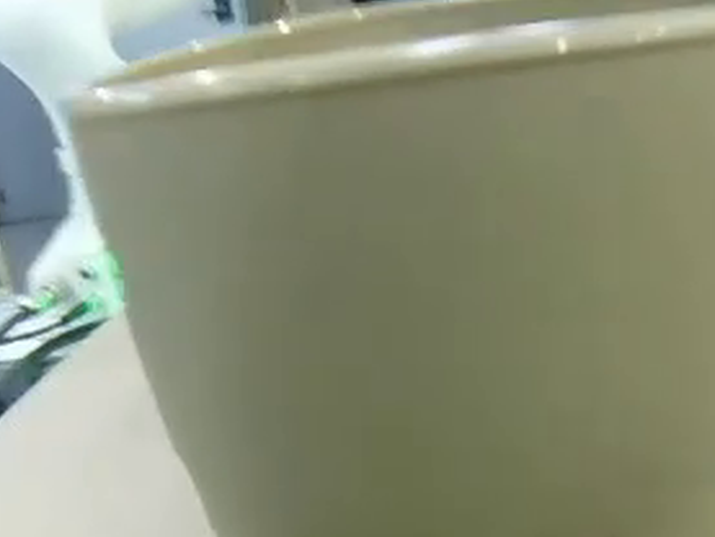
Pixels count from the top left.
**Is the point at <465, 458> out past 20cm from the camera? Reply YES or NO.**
NO

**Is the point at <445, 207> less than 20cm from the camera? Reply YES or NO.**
YES

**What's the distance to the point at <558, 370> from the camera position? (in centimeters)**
Approximately 7.7cm

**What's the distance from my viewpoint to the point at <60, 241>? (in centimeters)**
Approximately 91.9cm

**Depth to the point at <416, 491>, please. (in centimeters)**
Approximately 8.3cm

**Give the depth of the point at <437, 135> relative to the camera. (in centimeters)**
Approximately 6.9cm

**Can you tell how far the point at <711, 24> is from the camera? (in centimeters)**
Approximately 7.0cm

